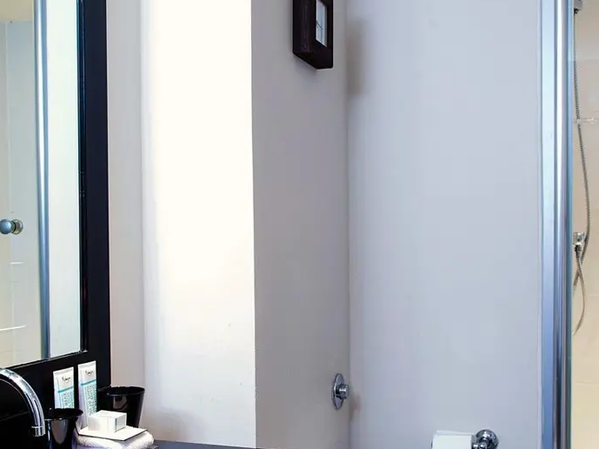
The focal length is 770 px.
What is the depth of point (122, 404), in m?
1.330
